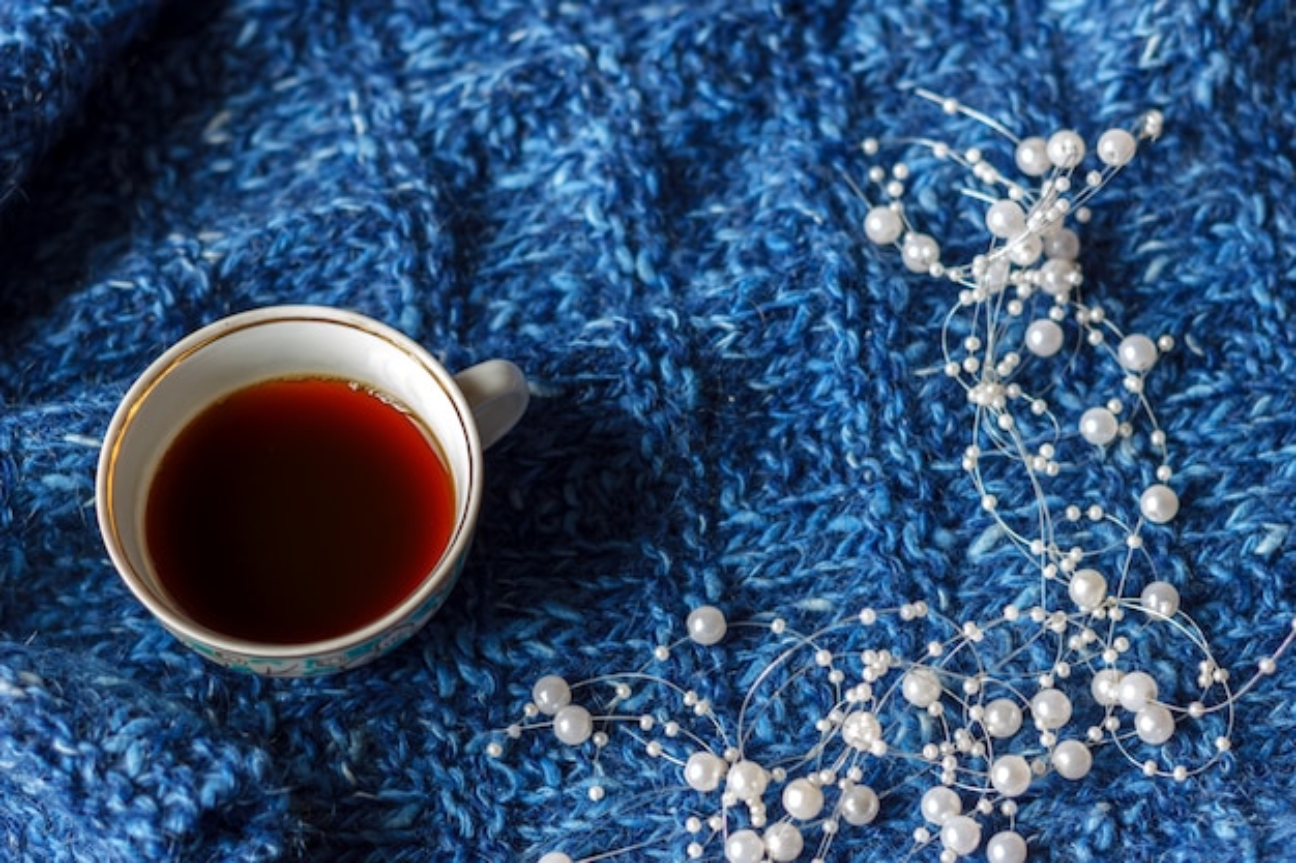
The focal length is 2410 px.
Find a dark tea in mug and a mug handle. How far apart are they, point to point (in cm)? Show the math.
Dark tea in mug: at (299, 510), depth: about 54.8 cm
Mug handle: at (493, 398), depth: about 54.7 cm
Difference across the image: about 5.1 cm
Depth difference = 54.8 - 54.7 = 0.1 cm
Straight-line distance = sqrt(difference across the image^2 + depth difference^2) = sqrt(5.1^2 + 0.1^2) = 5.1 cm
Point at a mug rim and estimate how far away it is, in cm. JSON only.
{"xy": [174, 363], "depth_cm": 54.3}
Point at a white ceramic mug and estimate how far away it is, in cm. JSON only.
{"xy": [299, 356], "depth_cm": 55.5}
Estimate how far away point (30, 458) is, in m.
0.569
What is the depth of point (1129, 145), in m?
0.598
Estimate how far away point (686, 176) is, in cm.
61.2
